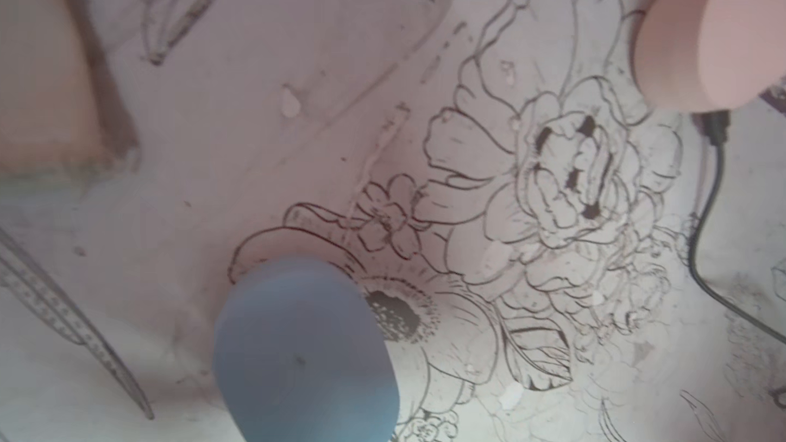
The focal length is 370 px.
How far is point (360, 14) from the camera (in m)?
0.096
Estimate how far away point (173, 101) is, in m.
0.087
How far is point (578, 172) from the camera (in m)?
0.132
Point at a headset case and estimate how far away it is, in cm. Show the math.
Location: (302, 369)
Opposite edges: (225, 405), (383, 339)
Apparent span = √((383 - 225)² + (405 - 339)²) = 171 px
Physical span ≈ 4.0 cm
Depth = focal length × physical span / apparent span = 370 × 4.0 / 171 = 8.7 cm
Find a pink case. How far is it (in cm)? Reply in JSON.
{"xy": [731, 32], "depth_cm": 10.8}
